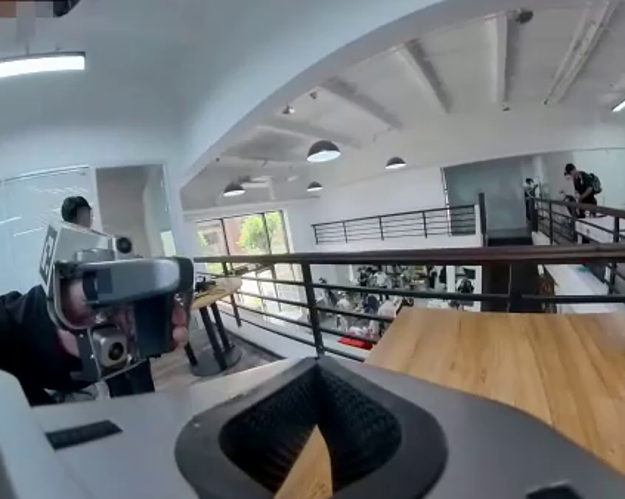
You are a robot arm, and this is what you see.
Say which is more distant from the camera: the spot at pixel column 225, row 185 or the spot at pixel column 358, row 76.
The spot at pixel column 225, row 185

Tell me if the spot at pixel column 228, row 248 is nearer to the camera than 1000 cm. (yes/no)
Yes

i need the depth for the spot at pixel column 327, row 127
Approximately 425 cm

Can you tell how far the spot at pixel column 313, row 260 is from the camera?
Approximately 130 cm

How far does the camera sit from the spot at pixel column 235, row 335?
Approximately 212 cm

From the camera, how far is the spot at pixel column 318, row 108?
Approximately 352 cm

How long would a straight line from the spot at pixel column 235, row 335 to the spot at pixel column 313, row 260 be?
Approximately 140 cm

